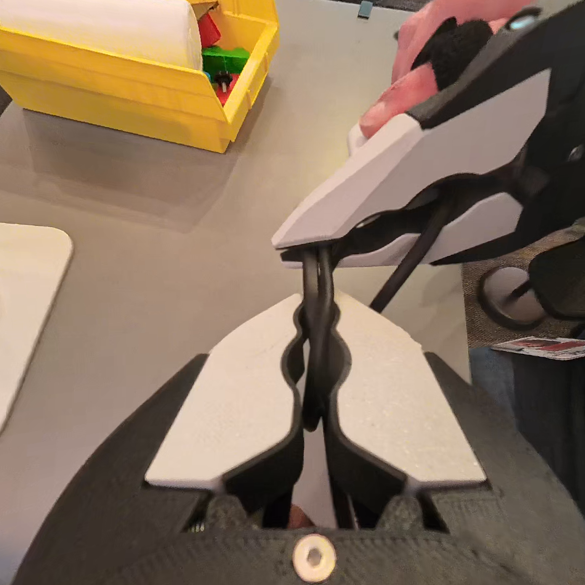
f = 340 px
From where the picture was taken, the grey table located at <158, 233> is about 387 mm away.
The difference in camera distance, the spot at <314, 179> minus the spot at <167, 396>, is 346 mm.
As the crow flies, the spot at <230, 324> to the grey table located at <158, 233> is 136 mm.
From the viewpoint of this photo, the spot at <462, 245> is 144 mm away.
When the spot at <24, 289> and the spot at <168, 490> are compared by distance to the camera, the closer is the spot at <168, 490>.
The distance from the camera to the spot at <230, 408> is 77 mm.
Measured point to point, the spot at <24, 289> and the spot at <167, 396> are 354 mm apart.
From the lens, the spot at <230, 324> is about 336 mm away.
